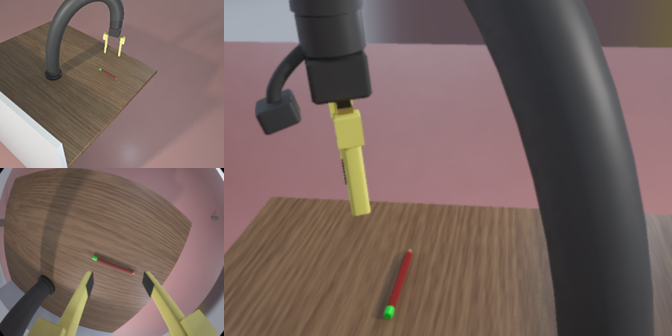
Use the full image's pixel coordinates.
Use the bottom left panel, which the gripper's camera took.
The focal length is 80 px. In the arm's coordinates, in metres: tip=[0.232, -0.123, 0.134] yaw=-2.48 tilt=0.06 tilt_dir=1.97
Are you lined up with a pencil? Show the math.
Pencil: at (112, 265)
Spot straight below the gripper: (116, 251)
Error right in the image ≈ -0.009 m
Error up in the image ≈ -0.036 m
Image right, in the arm's axes = (cos(yaw), sin(yaw)) = (cos(-2.48), sin(-2.48)) = (-0.789, -0.614)
Image up, in the arm's axes = (-sin(yaw), cos(yaw)) = (0.614, -0.789)
Move = error right × image right + error up × image up = -0.009 × (-0.789, -0.614) + (-0.036) × (0.614, -0.789) = (-0.015, 0.034) m
New position = tip + move = (0.232, -0.123) + (-0.015, 0.034) = (0.217, -0.089) m
Distance to move = √((-0.015)² + 0.034²) = 0.037 m
Lined up (within 0.02 m)? 0.037 ≥ 0.02, so no
